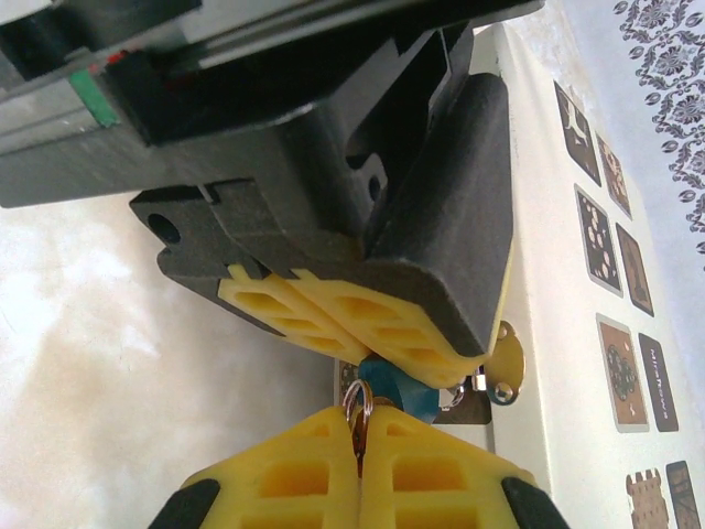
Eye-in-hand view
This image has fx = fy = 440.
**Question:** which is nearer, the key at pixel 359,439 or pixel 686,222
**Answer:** key at pixel 359,439

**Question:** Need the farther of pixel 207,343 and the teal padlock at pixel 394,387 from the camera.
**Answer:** pixel 207,343

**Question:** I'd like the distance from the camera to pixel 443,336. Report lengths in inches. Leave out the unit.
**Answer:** 2.7

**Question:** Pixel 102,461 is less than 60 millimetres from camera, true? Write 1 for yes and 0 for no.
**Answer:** 0

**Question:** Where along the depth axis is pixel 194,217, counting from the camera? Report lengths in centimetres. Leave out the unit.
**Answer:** 6.4

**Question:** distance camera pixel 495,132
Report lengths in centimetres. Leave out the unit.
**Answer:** 7.6

